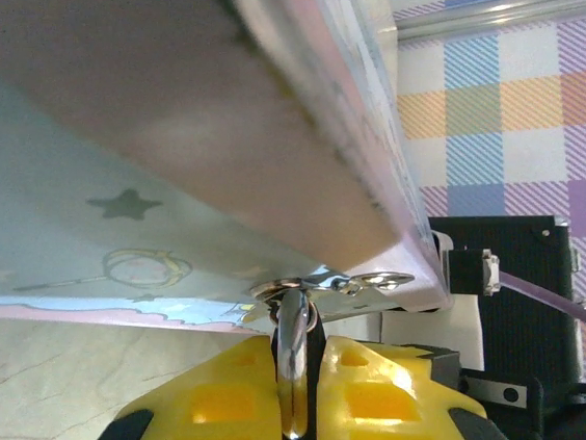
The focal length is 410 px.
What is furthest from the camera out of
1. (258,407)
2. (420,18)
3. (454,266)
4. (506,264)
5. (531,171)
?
(420,18)

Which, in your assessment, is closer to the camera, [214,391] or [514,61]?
[214,391]

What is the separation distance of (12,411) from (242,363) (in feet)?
0.248

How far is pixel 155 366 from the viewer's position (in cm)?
15.8

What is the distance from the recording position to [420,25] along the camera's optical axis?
72.0 cm

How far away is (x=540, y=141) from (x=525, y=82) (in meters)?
0.107

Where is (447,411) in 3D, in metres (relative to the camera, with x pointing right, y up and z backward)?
(0.023, -0.029, -0.062)

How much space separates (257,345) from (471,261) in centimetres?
15.7

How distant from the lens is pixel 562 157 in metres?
0.626

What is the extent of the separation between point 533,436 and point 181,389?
0.163 meters

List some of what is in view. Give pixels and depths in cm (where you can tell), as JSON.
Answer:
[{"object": "tin", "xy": [156, 199]}, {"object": "padlock", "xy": [294, 371], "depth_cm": 7.3}]

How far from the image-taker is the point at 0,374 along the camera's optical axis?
0.106m

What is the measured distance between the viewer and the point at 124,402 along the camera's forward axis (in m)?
0.144

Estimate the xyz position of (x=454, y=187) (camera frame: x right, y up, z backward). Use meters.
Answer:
(0.273, 0.055, -0.684)

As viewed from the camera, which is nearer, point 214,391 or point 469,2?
point 214,391

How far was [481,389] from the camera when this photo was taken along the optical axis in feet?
0.604

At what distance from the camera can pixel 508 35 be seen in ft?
2.258

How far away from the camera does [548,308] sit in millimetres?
444
